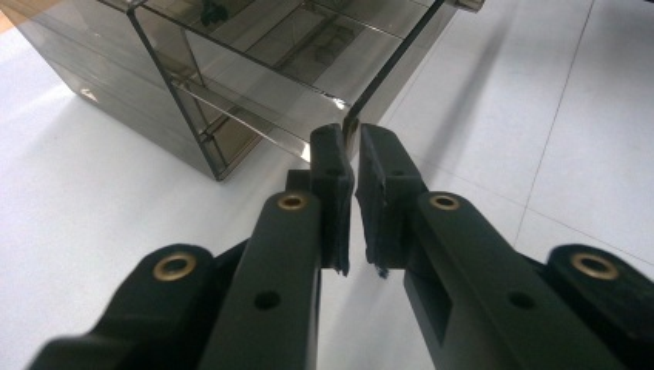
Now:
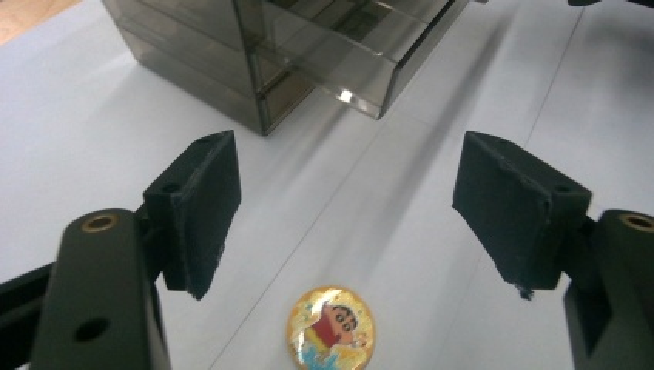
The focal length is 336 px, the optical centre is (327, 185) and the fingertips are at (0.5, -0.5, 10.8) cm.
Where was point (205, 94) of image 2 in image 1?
[150, 133]
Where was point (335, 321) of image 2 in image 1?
out of view
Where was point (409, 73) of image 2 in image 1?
[382, 103]
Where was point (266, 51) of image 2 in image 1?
[197, 88]
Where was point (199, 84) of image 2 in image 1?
[140, 122]
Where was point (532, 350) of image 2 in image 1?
out of view
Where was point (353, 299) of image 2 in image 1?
out of view
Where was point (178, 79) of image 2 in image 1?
[119, 115]
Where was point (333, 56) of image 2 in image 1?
[284, 95]
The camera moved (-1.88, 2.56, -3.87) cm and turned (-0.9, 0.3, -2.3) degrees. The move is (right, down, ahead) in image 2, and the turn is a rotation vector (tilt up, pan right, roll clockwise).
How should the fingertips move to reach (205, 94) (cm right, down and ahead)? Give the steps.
In image 1: (150, 133)
Lens distortion: small
Without the rotation = (150, 133) rotated by (0.9, -0.3, 2.3) degrees = (150, 120)
Shift in x = 150 − 205 = -55 px
Pixels from centre = 150 − 327 = -177 px
Depth = (focal length × move right − pixels from centre × move ahead) / shift = (336 × (-1.88) − (-177) × (-3.87)) / (-55) = (-631.68 − 684.99) / (-55) = -1316.67 / (-55) = 23.9 cm
Right of the camera = (x − centre x) × depth / focal length = (205 − 327) × 23.9 / 336 = -8.7 cm
Down from the camera = (y − centre y) × depth / focal length = (94 − 185) × 23.9 / 336 = -6.5 cm
Offset = (right, down, depth) − fingertips = (-8.7, -6.5, 23.9) − (0.5, -0.5, 10.8) = (-9.2, -6.0, 13.1) cm
If I closed now, would that point be between the fingertips? no
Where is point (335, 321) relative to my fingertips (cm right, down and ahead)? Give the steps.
In image 1: out of view, so can't triangulate
Depth ≈ 16.7 cm
Right of the camera = (x − centre x) × depth / focal length = (335 − 327) × 16.7 / 336 = 0.4 cm
Down from the camera = (y − centre y) × depth / focal length = (321 − 185) × 16.7 / 336 = 6.8 cm
Offset = (right, down, depth) − fingertips = (0.4, 6.8, 16.7) − (0.5, -0.5, 10.8) = (-0.1, 7.3, 5.9) cm
If I closed now, would that point be between the fingertips? no
